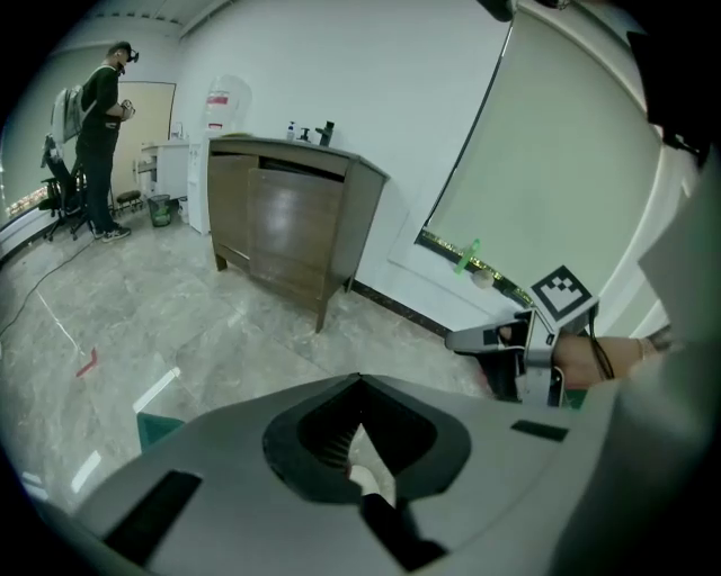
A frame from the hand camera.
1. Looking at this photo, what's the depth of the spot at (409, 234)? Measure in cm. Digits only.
90.4
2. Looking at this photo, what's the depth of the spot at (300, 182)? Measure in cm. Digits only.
47.8
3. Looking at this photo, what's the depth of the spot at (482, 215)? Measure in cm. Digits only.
84.7
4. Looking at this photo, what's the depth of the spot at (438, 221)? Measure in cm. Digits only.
96.3
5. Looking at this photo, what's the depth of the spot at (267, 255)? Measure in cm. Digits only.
65.7
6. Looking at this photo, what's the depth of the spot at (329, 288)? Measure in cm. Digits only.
72.8
